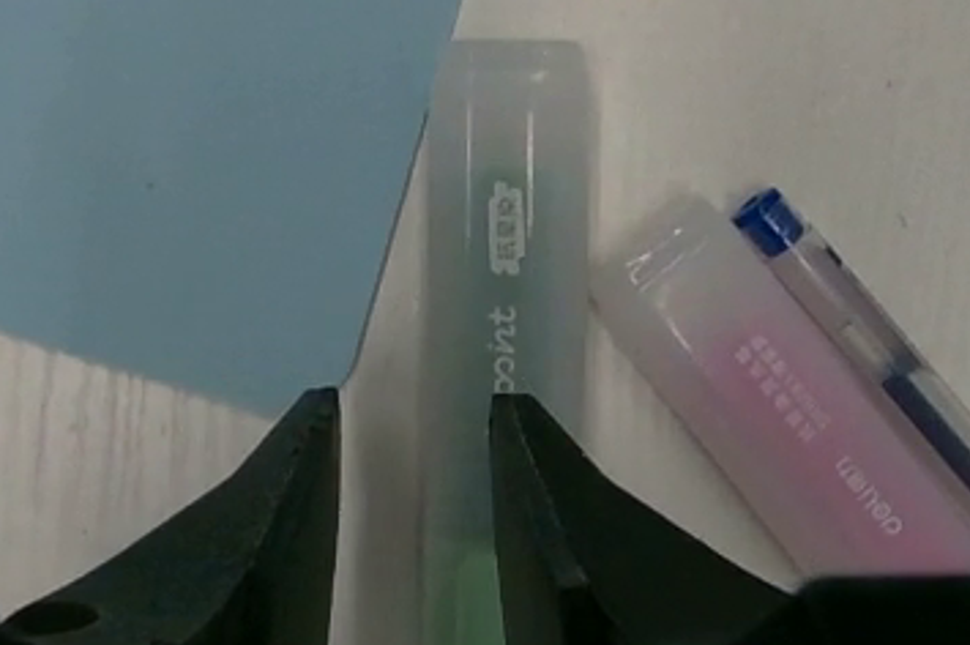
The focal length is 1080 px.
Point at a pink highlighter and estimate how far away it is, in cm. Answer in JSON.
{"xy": [845, 493], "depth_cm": 15.5}
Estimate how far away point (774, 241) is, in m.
0.160
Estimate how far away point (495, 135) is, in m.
0.156
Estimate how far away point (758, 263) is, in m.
0.157
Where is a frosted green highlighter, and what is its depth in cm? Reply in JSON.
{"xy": [512, 132], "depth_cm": 15.6}
